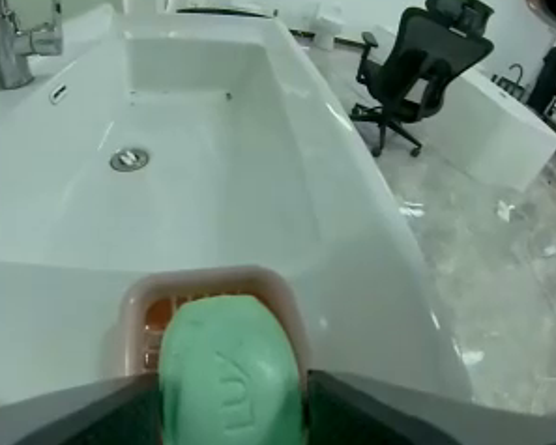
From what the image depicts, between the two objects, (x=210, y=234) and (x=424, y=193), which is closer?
(x=210, y=234)

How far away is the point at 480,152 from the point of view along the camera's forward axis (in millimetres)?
1900

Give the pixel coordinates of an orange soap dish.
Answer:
(199,294)

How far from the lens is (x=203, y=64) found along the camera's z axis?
572 mm

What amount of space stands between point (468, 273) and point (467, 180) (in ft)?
3.07

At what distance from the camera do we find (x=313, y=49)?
3.63 meters

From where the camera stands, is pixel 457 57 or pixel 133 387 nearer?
pixel 133 387

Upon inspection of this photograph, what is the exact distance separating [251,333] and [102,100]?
21.47 inches

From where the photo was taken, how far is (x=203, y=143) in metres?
0.49

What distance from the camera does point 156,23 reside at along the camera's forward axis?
607 millimetres

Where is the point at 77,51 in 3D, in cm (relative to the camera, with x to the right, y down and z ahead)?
(-34.6, -31.8, 39.3)

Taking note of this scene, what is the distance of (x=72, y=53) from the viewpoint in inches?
15.09

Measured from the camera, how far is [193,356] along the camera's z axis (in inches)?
3.21

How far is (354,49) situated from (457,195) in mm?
3394

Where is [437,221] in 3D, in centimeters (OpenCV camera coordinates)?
(92.9, -1.3, 158.7)

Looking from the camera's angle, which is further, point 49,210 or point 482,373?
point 482,373

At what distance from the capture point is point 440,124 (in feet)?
6.93

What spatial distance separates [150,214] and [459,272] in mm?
1527
